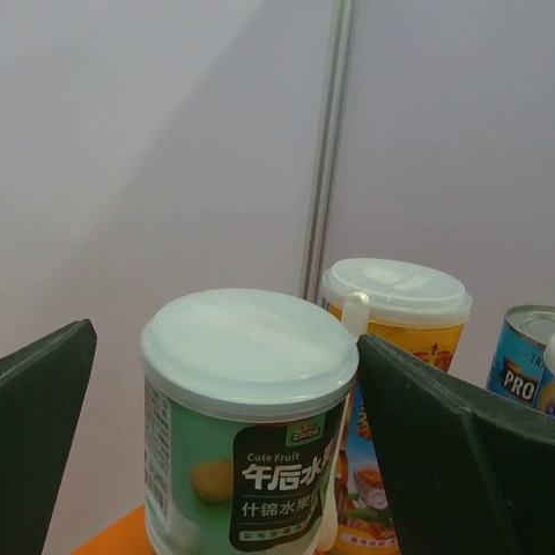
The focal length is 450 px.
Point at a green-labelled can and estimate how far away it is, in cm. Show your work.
Pixel: (248, 360)
Opposite edges: (145, 421), (343, 421)
Apparent span = 343 - 145 = 198 px
Physical span ~ 6.0 cm
Distance from the camera = focal length * physical span / apparent span = 450 * 6.0 / 198 = 13.6 cm
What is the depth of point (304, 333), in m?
0.145
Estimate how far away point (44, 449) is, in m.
0.113
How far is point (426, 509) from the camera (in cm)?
9.5
